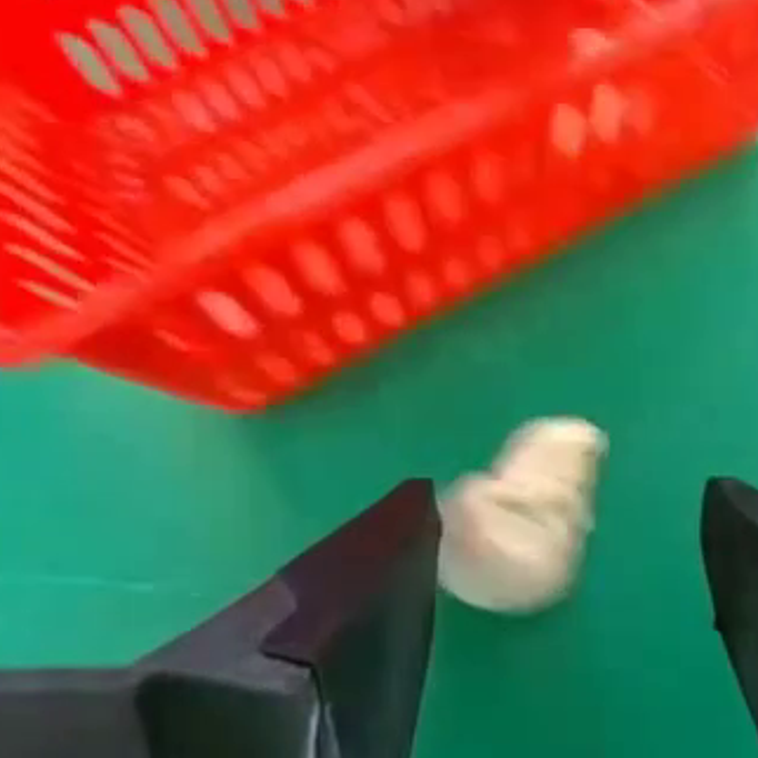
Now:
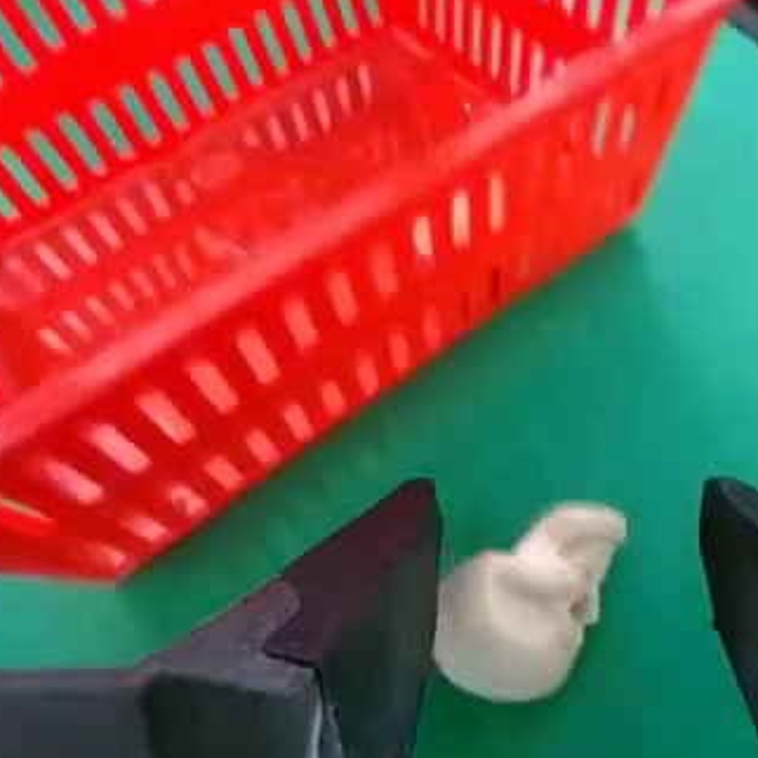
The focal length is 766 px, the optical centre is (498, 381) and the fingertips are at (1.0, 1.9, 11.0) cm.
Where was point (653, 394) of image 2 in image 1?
[752, 325]
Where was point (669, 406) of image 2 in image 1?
out of view
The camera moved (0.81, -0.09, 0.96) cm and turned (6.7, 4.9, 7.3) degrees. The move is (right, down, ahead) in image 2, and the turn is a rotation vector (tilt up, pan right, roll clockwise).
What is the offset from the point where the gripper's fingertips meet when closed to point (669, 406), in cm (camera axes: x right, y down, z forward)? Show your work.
Same point in image 1: out of view, so can't triangulate
Estimated depth ≈ 15.9 cm
Right of the camera = (x - centre x) × depth / focal length = (669 - 498) × 15.9 / 766 = 3.5 cm
Down from the camera = (y - centre y) × depth / focal length = (406 - 381) × 15.9 / 766 = 0.5 cm
Offset = (right, down, depth) - fingertips = (3.5, 0.5, 15.9) - (1.0, 1.9, 11.0) = (2.5, -1.4, 4.9) cm
Is that point where the fingertips would close? no
